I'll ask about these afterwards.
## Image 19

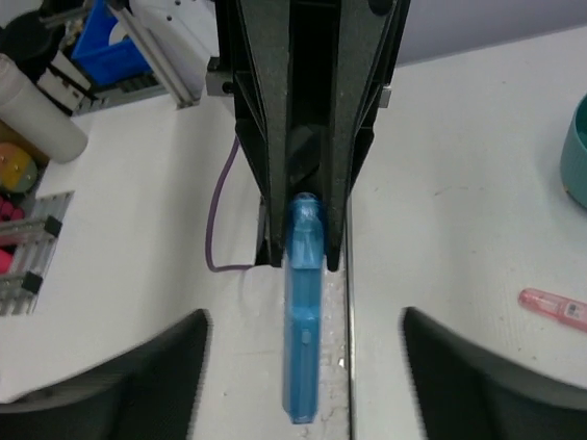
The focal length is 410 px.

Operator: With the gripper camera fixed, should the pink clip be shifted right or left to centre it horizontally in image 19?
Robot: Left
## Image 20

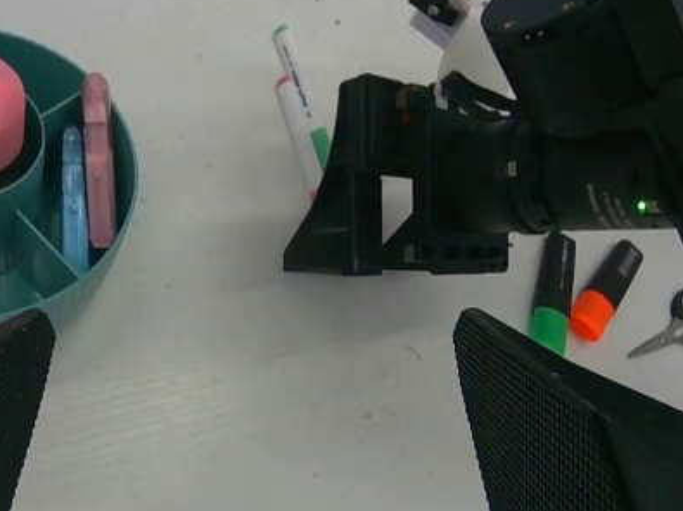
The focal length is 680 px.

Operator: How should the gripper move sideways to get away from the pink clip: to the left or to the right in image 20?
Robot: Right
